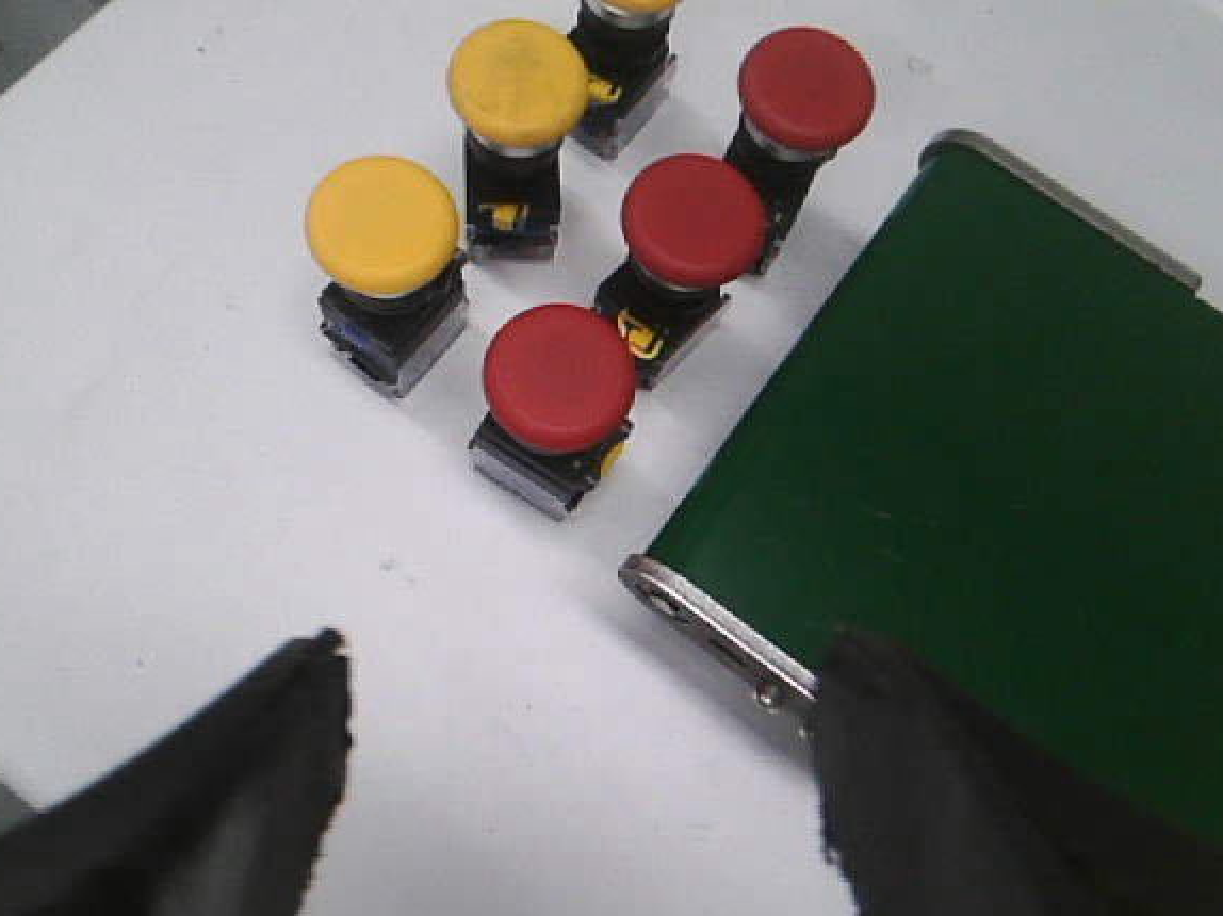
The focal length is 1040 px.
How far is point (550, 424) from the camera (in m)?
0.25
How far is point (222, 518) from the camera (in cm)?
31.1
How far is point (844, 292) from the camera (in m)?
0.28
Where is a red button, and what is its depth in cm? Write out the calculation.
Pixel: (557, 363)
Edges: (484, 379), (636, 379)
Size in the image = 636 − 484 = 152 px
Physical size ≈ 3.7 cm
Distance from the camera = focal length × physical size ÷ size in the image = 1040 × 3.7 ÷ 152 = 25.3 cm
